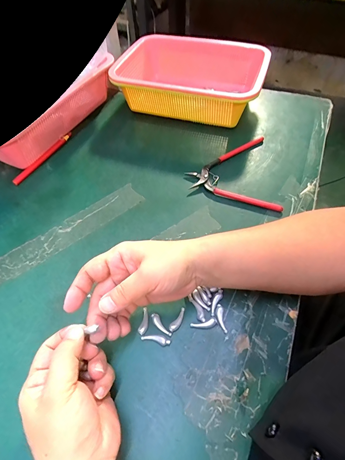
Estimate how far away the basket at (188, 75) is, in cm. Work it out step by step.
Endpoints: (110, 68), (261, 89)
True span ≈ 29.4 cm
Span in pixels = √((261 − 110)² + (89 − 68)²) = 152 px
Focal length ≈ 260 px
Distance = focal length × true span ÷ span in pixels = 260 × 29.4 ÷ 152 = 50.3 cm
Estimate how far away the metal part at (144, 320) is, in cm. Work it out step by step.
Endpoints: (147, 308), (139, 334)
True span ≈ 3.0 cm
Span in pixels = √((147 − 139)² + (334 − 308)²) = 27 px
Distance = focal length × true span ÷ span in pixels = 260 × 3.0 ÷ 27 = 28.9 cm
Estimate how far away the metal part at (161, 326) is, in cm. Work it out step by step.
Endpoints: (153, 313), (169, 336)
True span ≈ 3.1 cm
Span in pixels = √((169 − 153)² + (336 − 313)²) = 28 px
Distance = focal length × true span ÷ span in pixels = 260 × 3.1 ÷ 28 = 28.8 cm
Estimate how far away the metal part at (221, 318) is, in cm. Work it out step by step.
Endpoints: (219, 304), (224, 332)
True span ≈ 3.2 cm
Span in pixels = √((224 − 219)² + (332 − 304)²) = 28 px
Distance = focal length × true span ÷ span in pixels = 260 × 3.2 ÷ 28 = 29.7 cm
